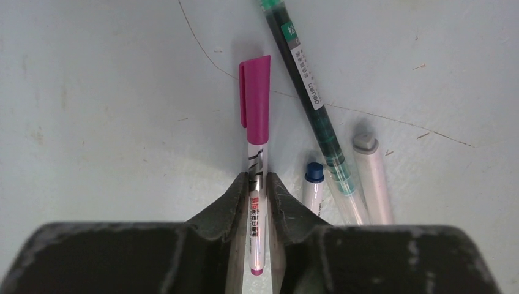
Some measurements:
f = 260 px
[request] What is the length of the magenta cap seen at (254, 67) at its widest or tallest, whichever is longer (inches)? Number only.
[reply] 1.6
[request] Which is at a greater distance from the camera, the blue cap seen at (314, 176) or the magenta cap seen at (254, 67)?
[reply] blue cap
[request] How far off is the green pen from whoever took this picture (inches)? Number only.
[reply] 6.0
